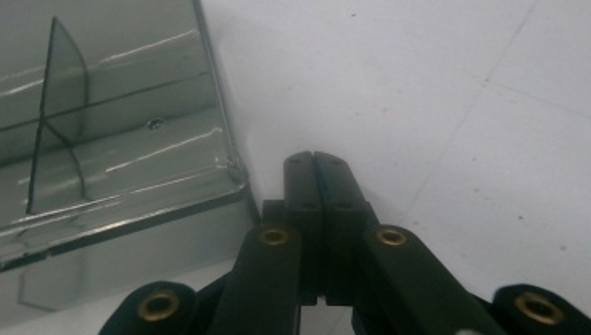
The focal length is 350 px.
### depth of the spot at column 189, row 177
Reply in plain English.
In this image, the depth of the spot at column 189, row 177 is roughly 0.112 m.

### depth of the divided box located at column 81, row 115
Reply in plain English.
In this image, the depth of the divided box located at column 81, row 115 is roughly 0.142 m.

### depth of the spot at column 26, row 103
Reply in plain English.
In this image, the depth of the spot at column 26, row 103 is roughly 0.152 m.

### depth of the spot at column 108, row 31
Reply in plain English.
In this image, the depth of the spot at column 108, row 31 is roughly 0.177 m.

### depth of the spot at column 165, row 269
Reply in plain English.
In this image, the depth of the spot at column 165, row 269 is roughly 0.094 m.

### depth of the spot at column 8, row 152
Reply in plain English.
In this image, the depth of the spot at column 8, row 152 is roughly 0.129 m.

